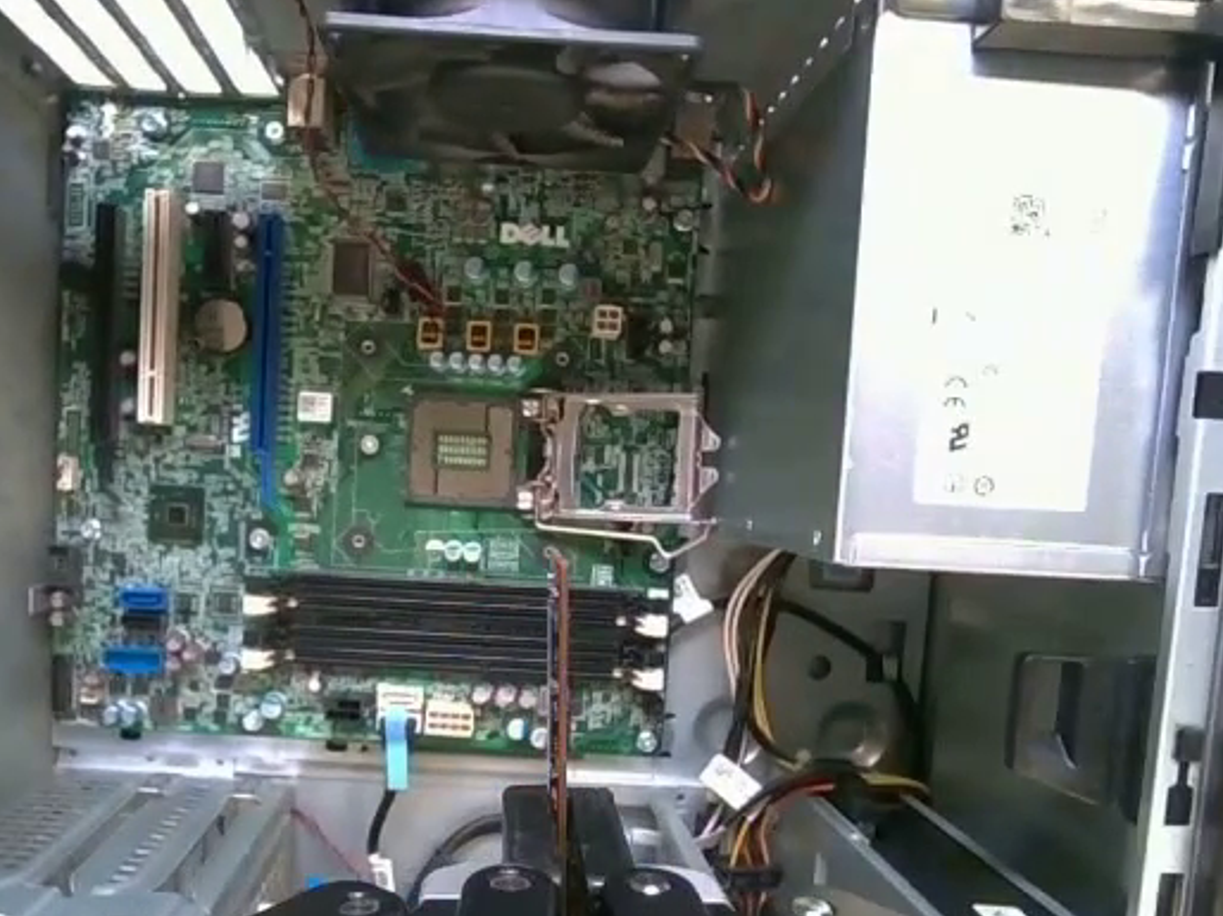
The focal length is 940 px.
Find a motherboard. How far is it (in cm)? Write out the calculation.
Position in the image: (360, 381)
Endpoints: (60, 415), (706, 449)
Size in the image = sqrt((706 - 60)**2 + (449 - 415)**2) = 647 px
True size ~ 24.5 cm
Depth = focal length * true size / size in the image = 940 * 24.5 / 647 = 35.6 cm
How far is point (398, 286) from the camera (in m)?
0.358
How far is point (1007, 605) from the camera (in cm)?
31.3
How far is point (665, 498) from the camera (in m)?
0.363
